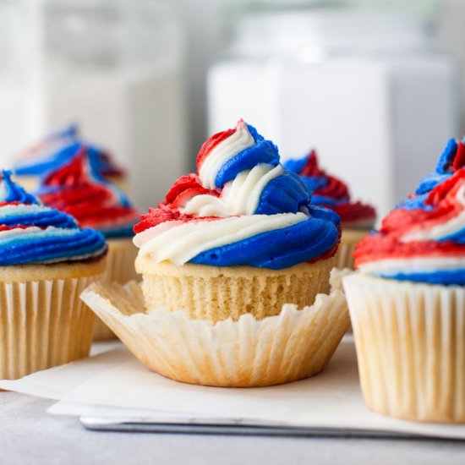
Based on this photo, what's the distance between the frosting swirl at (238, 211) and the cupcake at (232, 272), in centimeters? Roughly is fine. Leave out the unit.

2

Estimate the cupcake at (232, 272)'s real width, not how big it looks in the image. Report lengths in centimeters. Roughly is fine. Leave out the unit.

7

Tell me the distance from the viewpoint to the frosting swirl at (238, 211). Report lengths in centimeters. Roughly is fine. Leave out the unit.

45

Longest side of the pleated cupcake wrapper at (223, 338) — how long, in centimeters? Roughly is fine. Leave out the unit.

9

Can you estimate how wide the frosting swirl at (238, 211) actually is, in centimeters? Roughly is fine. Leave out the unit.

6

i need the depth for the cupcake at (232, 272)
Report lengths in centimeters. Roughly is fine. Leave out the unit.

44

